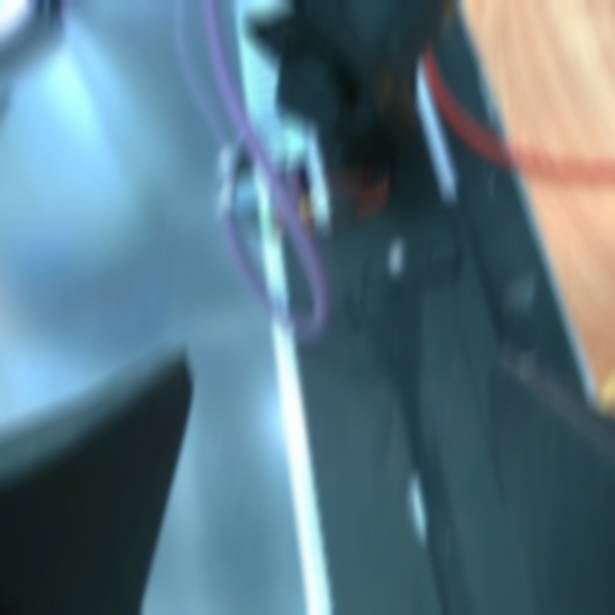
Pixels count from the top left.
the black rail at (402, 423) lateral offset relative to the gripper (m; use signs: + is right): +0.035
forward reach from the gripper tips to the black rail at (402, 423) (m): 0.060
